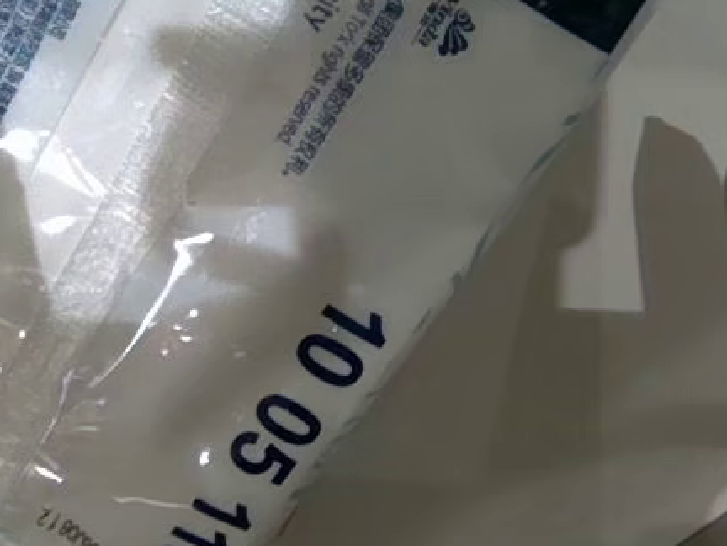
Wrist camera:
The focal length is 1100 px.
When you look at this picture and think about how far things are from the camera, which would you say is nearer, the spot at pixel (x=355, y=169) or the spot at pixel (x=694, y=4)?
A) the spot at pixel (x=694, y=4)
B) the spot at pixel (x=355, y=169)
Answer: B
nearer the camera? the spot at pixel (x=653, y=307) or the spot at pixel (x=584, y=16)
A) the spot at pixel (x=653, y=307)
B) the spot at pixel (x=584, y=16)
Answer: B
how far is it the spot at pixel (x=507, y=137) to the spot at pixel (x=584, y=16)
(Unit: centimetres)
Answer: 1.6 cm
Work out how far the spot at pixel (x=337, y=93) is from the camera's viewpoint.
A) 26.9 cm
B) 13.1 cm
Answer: B
